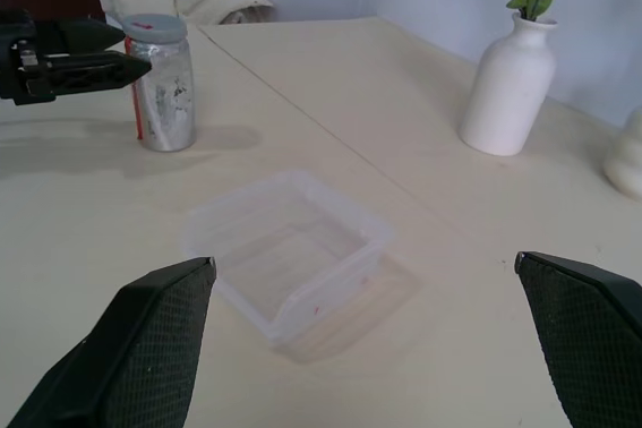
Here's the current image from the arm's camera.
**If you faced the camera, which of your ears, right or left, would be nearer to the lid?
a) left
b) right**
b

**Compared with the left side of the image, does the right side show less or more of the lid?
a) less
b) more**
a

